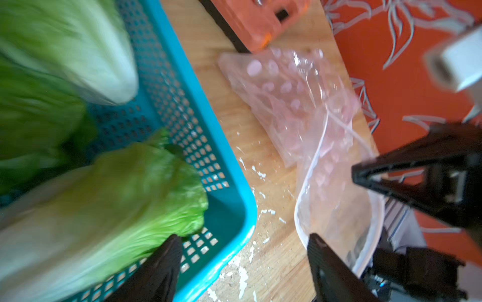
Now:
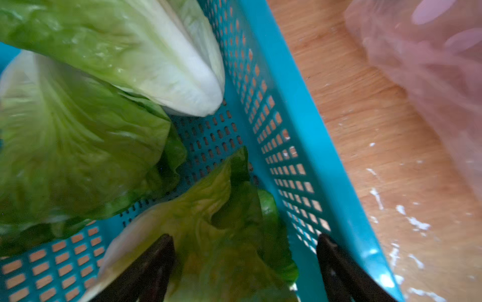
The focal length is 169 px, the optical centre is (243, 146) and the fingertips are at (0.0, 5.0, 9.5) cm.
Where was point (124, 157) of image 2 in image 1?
[36, 119]
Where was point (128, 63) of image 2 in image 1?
[63, 44]
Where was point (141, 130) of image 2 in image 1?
[53, 102]
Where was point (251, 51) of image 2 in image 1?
[167, 61]
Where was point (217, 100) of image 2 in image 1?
[131, 91]
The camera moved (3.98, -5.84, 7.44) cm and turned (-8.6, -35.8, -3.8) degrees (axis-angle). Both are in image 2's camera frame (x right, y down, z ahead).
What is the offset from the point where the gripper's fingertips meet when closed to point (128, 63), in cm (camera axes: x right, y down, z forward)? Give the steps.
In image 1: (63, 44)
Lens distortion: small
Corrected for the turn = (63, 44) rotated by (8.6, 35.8, 3.8) degrees = (209, 40)
Disparity in x = 209 - 128 = 81 px
Pixels from centre = 209 - 243 = -34 px
Depth = (focal length × move right - pixels from centre × move ahead) / disparity = (169 × 3.98 - (-34) × 7.44) / 81 = (672.62 - (-252.96)) / 81 = 925.58 / 81 = 11.4 cm
Right of the camera ≈ -7.8 cm
Down from the camera ≈ -5.2 cm
Offset = (right, down, depth) - fingertips = (-7.8, -5.2, 11.4) - (0.0, 5.0, 9.5) = (-7.8, -10.2, 1.9) cm
Between the fingers? no
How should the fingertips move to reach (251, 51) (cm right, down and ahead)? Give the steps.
In image 1: (167, 61)
Lens distortion: small
Corrected for the turn = (167, 61) rotated by (8.6, 35.8, 3.8) degrees = (283, 31)
Disparity in x = 283 - 251 = 32 px
Pixels from centre = 283 - 243 = 40 px
Depth = (focal length × move right - pixels from centre × move ahead) / disparity = (169 × 3.98 - 40 × 7.44) / 32 = (672.62 - 297.6) / 32 = 375.02 / 32 = 11.7 cm
Right of the camera ≈ 0.5 cm
Down from the camera ≈ -6.1 cm
Offset = (right, down, depth) - fingertips = (0.5, -6.1, 11.7) - (0.0, 5.0, 9.5) = (0.5, -11.1, 2.2) cm
Between the fingers? no
